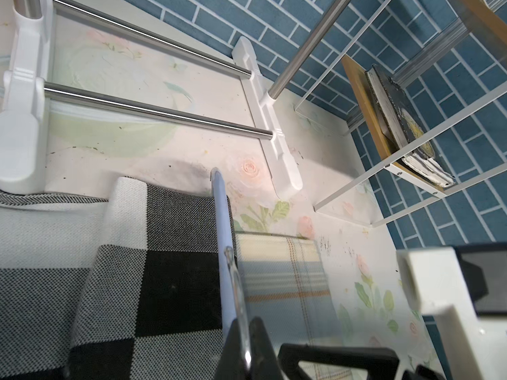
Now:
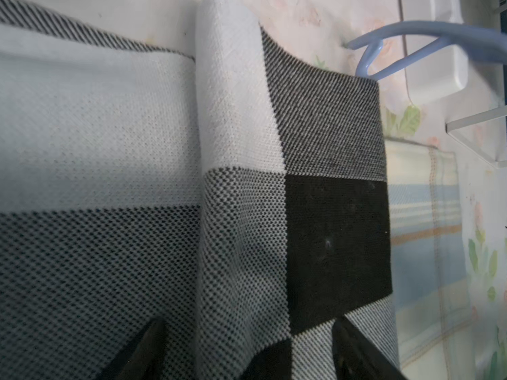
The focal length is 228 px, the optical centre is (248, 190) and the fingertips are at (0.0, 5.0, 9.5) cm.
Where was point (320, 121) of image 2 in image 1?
[179, 224]
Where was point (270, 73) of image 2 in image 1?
[151, 203]
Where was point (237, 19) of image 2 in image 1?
[128, 186]
